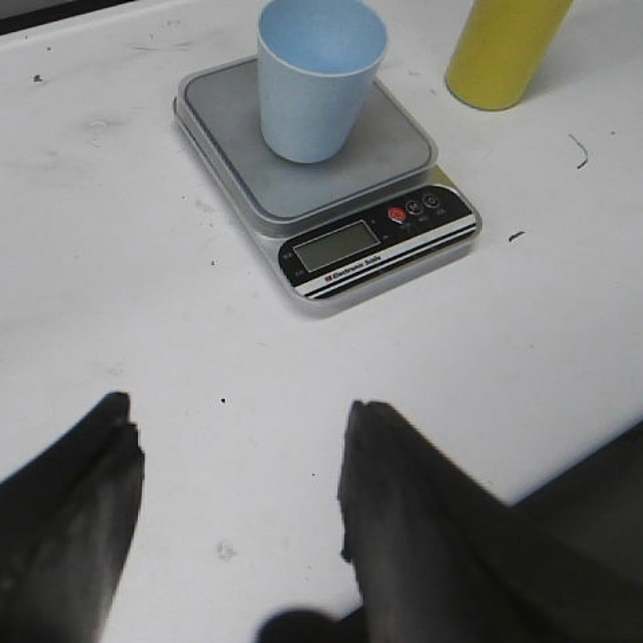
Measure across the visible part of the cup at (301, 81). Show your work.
Actual size ≈ 6.6 cm
Edge pixels: (259, 81), (373, 81)
Size in the image = 373 - 259 = 114 px
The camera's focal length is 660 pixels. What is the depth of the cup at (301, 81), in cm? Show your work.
Depth = focal length · actual size / size in the image = 660 · 6.6 / 114 = 38.2 cm
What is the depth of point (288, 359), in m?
0.396
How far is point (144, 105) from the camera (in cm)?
50.3
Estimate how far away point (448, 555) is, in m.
0.078
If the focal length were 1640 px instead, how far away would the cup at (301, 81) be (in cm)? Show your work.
Depth = focal length · actual size / size in the image = 1640 · 6.6 / 114 = 94.9 cm
